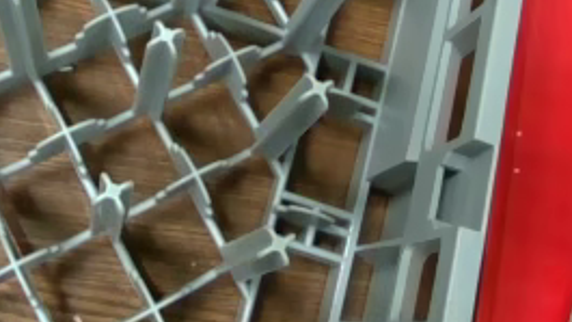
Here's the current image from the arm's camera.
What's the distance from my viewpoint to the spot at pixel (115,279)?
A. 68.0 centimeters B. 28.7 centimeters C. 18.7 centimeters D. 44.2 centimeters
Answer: B. 28.7 centimeters
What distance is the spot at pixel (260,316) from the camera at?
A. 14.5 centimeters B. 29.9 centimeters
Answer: B. 29.9 centimeters
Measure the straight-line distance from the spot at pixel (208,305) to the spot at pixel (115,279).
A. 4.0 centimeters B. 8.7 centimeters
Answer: A. 4.0 centimeters
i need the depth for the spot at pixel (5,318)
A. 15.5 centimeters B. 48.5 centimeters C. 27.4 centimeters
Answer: C. 27.4 centimeters
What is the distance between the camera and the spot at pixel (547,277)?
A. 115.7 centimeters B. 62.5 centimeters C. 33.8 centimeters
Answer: C. 33.8 centimeters
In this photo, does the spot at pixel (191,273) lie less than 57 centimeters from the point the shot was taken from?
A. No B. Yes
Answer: B. Yes
